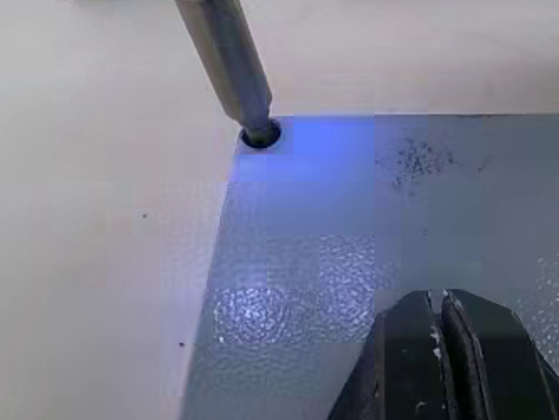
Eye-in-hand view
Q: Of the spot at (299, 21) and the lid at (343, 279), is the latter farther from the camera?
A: no
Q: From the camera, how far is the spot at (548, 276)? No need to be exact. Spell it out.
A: ten centimetres
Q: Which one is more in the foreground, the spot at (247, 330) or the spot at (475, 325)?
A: the spot at (475, 325)
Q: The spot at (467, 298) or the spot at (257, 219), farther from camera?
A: the spot at (257, 219)
